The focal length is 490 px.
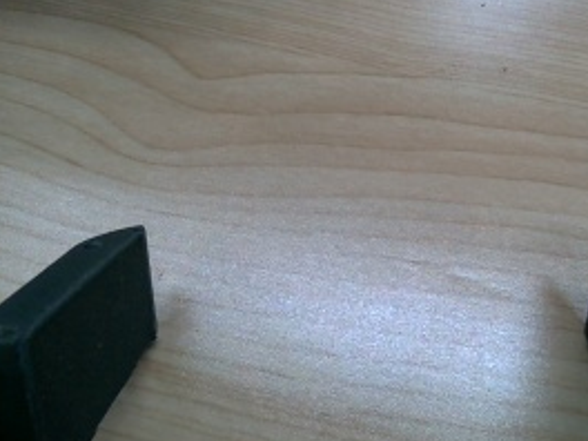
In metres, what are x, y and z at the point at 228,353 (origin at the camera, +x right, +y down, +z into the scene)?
(-0.017, 0.034, 0.126)

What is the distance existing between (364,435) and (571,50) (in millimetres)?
148

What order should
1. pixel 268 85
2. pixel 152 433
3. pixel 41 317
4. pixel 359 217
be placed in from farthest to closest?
pixel 268 85, pixel 359 217, pixel 152 433, pixel 41 317

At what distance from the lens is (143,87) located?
0.551ft

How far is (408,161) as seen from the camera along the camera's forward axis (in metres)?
0.149

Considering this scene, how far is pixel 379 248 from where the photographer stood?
0.137 meters

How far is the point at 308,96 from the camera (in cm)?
16.2

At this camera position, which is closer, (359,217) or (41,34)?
(359,217)

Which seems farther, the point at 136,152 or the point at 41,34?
the point at 41,34

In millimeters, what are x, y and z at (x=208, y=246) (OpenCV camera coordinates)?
(-24, 7, 140)

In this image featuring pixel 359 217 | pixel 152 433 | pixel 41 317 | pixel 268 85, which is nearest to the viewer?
pixel 41 317

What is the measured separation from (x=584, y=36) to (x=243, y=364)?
0.534 feet

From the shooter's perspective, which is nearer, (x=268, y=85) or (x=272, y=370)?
(x=272, y=370)

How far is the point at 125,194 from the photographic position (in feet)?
0.487

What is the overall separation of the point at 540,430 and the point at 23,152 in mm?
168

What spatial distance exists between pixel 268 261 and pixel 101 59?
0.100 metres

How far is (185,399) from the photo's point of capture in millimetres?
122

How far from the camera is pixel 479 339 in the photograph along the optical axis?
12.3cm

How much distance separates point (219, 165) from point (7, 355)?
93 millimetres

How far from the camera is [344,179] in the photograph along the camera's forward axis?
0.147 meters

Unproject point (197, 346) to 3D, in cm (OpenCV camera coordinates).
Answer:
(-2.5, 3.3, 12.8)

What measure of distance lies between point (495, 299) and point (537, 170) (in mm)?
46

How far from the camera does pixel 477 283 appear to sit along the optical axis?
0.130 meters
